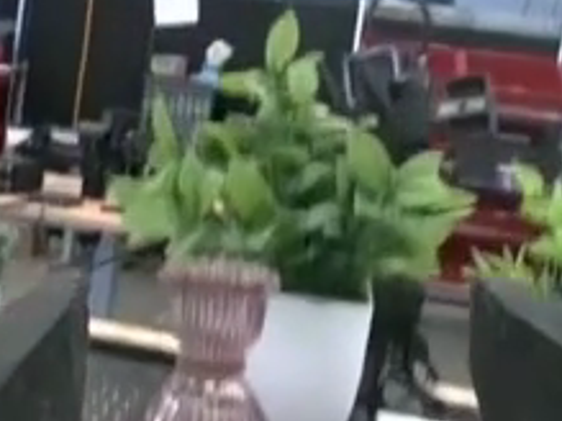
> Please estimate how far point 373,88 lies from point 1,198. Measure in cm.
A string stretched from point 373,88 to point 1,198 would measure 174.6 cm.
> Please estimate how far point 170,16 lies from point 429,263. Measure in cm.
A string stretched from point 170,16 to point 429,263 would measure 472.1 cm.
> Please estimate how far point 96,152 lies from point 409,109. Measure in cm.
A string stretched from point 96,152 to point 409,109 would measure 193.2 cm.
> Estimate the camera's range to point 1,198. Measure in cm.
Looking through the camera, point 1,198 is about 217.1 cm away.
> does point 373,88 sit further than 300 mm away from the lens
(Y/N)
Y
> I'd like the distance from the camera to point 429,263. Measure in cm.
From where the picture was taken, point 429,263 is about 36.9 cm away.
